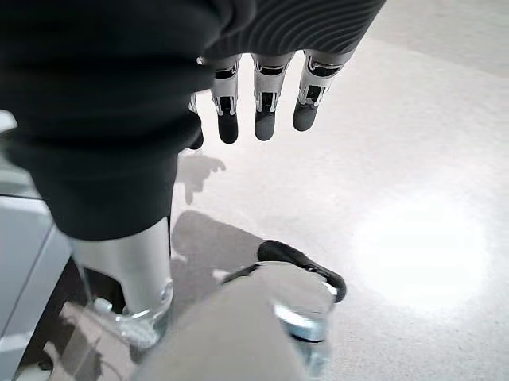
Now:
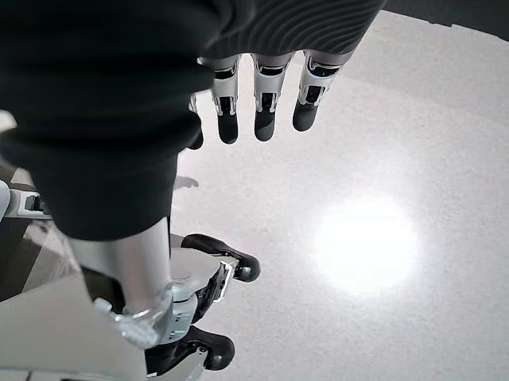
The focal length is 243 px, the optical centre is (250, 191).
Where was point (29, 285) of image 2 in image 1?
hidden
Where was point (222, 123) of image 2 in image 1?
on the gripper
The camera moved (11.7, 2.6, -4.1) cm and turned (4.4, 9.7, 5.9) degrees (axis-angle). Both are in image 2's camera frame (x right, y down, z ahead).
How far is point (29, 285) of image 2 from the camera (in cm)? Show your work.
Same point in image 1: hidden, so can't triangulate
Depth ≈ 64.7 cm
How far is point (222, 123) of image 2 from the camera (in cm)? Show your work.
Same point in image 1: it moves with the camera, so can't triangulate
Depth ≈ 16.1 cm
